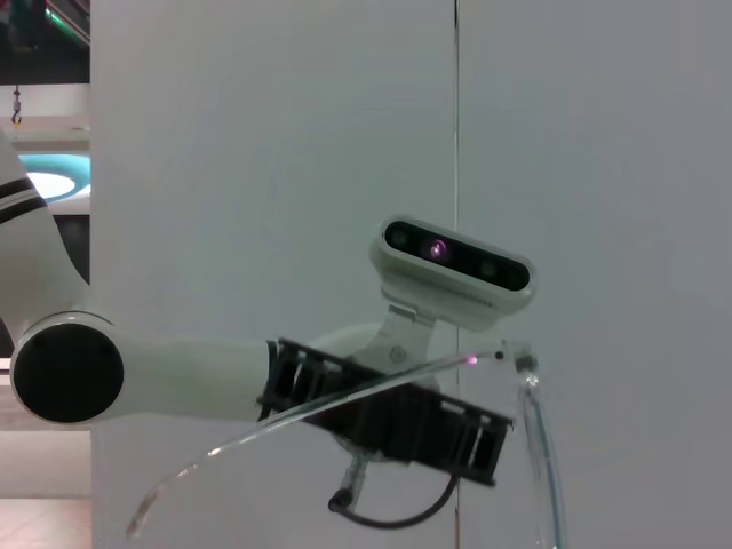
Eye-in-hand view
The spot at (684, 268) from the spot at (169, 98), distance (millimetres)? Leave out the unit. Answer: 559
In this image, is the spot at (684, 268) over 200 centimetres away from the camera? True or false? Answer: false
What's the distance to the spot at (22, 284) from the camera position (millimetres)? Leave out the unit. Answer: 479
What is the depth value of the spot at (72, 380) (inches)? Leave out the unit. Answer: 17.6
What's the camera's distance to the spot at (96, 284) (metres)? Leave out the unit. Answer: 0.740
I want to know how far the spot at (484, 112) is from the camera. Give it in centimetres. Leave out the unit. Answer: 71.4
